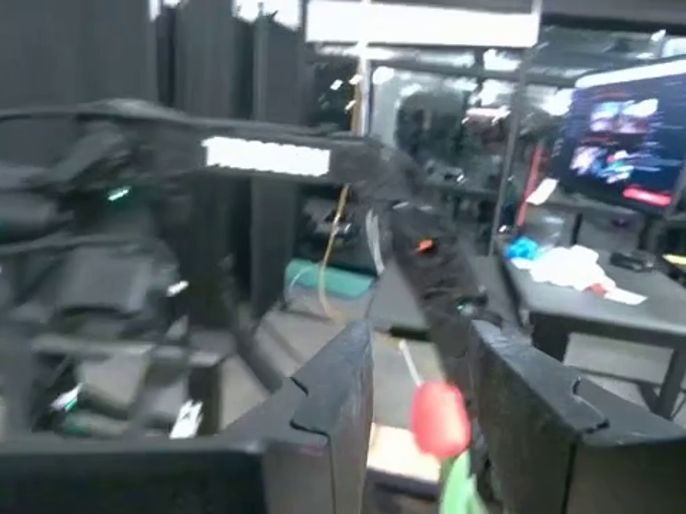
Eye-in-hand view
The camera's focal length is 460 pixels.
How far apart, point to point, are point x=112, y=347 and point x=322, y=96, in centimetres? A rough figure will do.
335 centimetres
Does point x=99, y=330 fall at a range of less than 20 centimetres from the camera?
No
Which sits in front relative to the camera, point x=112, y=347 or point x=79, y=413?
Point x=112, y=347
How far back from the lens is point x=583, y=157, in centimetres? A rough figure will do.
113 centimetres
From the camera, how far is point x=303, y=321, in centimetres? A rough figure will do.
294 centimetres
How far is point x=583, y=157 from point x=303, y=321, in centimetres? A rough figure will do.
211 centimetres
How far away does point x=322, y=96 sit from the point where this was shot, in centimetres? A rough figure will do.
344 centimetres
